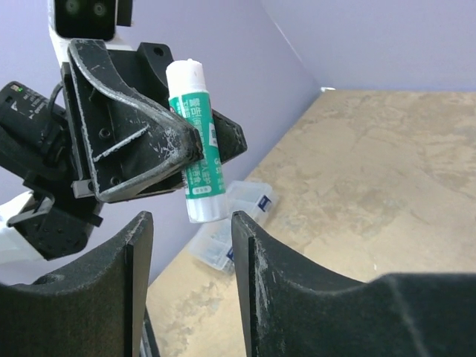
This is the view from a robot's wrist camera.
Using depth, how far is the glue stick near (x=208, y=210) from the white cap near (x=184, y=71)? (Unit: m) They're about 0.064 metres apart.
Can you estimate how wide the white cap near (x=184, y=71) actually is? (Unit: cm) My estimate is 1.7 centimetres.
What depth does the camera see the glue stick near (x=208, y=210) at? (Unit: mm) That's 145 millimetres.
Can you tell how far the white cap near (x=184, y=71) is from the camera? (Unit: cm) Depth: 14.7 centimetres.
